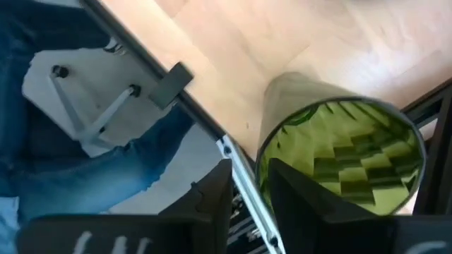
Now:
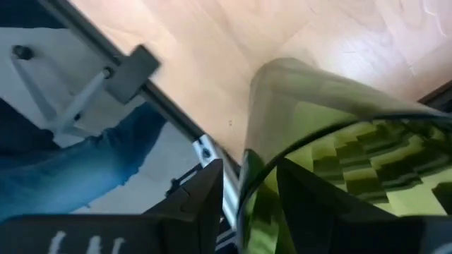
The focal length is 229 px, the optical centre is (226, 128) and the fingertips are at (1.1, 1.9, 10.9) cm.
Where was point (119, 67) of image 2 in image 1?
[161, 80]
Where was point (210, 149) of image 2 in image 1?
[230, 146]
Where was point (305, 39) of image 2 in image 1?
[308, 58]
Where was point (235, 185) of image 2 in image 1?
[254, 181]
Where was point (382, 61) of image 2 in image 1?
[371, 74]
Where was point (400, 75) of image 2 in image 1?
[388, 86]
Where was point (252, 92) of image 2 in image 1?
[265, 100]
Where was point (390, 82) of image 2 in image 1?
[380, 91]
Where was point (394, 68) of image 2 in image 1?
[382, 80]
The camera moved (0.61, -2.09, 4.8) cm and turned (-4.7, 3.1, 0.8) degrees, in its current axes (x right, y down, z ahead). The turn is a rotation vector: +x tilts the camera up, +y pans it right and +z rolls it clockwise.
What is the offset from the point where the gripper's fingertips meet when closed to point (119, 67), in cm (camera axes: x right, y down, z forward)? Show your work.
In image 1: (161, 80)
Lens distortion: small
Corrected for the turn = (161, 80) rotated by (4.7, -3.1, -0.8) degrees = (145, 60)
Disparity in x = 145 - 119 = 26 px
Pixels from centre = 145 - 226 = -81 px
Depth = (focal length · move right - pixels from centre · move ahead) / disparity = (229 · 0.61 - (-81) · 4.8) / 26 = (139.69 - (-388.8)) / 26 = 528.49 / 26 = 20.3 cm
Right of the camera = (x - centre x) · depth / focal length = (119 - 226) · 20.3 / 229 = -9.5 cm
Down from the camera = (y - centre y) · depth / focal length = (67 - 128) · 20.3 / 229 = -5.4 cm
Offset = (right, down, depth) - fingertips = (-9.5, -5.4, 20.3) - (1.1, 1.9, 10.9) = (-10.6, -7.3, 9.4) cm
Is that point where the fingertips would close? no
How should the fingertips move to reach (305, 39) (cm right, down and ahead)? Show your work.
In image 1: (308, 58)
Lens distortion: small
Corrected for the turn = (308, 58) rotated by (4.7, -3.1, -0.8) degrees = (295, 37)
Disparity in x = 295 - 305 = -10 px
Pixels from centre = 295 - 226 = 69 px
Depth = (focal length · move right - pixels from centre · move ahead) / disparity = (229 · 0.61 - 69 · 4.8) / (-10) = (139.69 - 331.2) / (-10) = -191.51 / (-10) = 19.2 cm
Right of the camera = (x - centre x) · depth / focal length = (305 - 226) · 19.2 / 229 = 6.6 cm
Down from the camera = (y - centre y) · depth / focal length = (39 - 128) · 19.2 / 229 = -7.5 cm
Offset = (right, down, depth) - fingertips = (6.6, -7.5, 19.2) - (1.1, 1.9, 10.9) = (5.5, -9.4, 8.3) cm
Is that point where the fingertips would close? no
